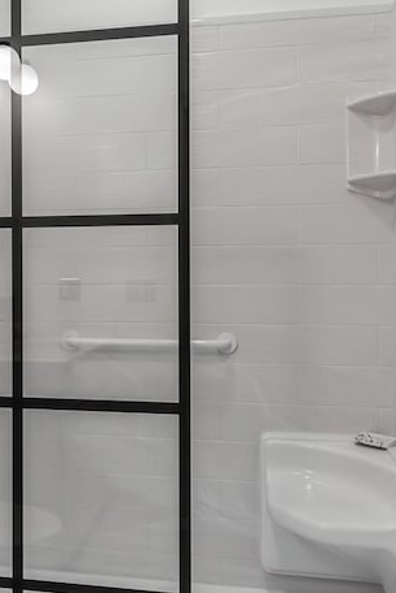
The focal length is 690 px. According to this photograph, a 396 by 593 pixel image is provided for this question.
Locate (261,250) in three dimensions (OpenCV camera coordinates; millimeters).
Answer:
(217, -166, 2466)

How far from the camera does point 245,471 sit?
2.49m

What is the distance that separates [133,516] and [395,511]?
1.04 m

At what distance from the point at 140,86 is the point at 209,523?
1.66m

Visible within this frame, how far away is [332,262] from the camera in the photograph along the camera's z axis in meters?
2.45

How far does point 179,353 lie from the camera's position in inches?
56.2

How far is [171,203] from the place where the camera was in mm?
1417

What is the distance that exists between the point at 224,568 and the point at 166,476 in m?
1.23

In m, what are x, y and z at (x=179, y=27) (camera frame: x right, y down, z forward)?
(-0.04, -0.55, 1.39)

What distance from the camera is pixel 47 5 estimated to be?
4.64 feet

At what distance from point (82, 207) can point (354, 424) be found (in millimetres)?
1442

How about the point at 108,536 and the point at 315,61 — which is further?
the point at 315,61

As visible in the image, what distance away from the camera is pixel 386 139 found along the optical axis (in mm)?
2408

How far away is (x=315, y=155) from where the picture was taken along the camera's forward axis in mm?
2429

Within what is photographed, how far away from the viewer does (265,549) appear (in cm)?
238

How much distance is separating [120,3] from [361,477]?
1697 millimetres

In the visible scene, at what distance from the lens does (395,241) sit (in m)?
2.42

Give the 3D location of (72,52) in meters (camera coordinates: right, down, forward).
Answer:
(-0.27, -0.52, 1.41)

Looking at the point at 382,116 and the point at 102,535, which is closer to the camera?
the point at 102,535

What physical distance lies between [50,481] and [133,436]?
0.68 ft

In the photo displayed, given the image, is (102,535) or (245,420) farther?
(245,420)
